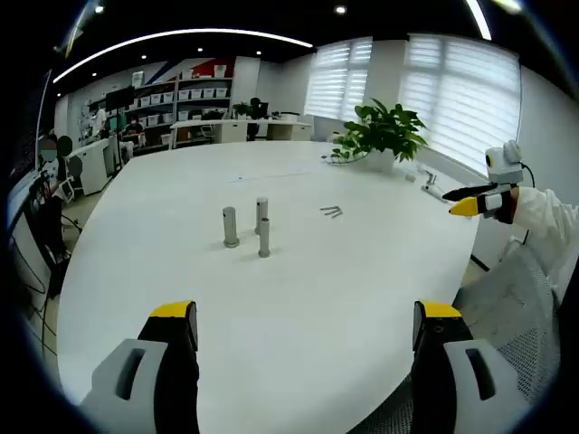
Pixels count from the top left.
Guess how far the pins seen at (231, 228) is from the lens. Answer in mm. 291
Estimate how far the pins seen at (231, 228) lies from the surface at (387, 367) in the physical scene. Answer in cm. 29.4
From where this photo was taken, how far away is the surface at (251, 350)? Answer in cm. 16.4
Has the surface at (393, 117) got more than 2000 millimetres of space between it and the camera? No.
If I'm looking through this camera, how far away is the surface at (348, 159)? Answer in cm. 90.8
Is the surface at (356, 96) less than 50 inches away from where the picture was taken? No.
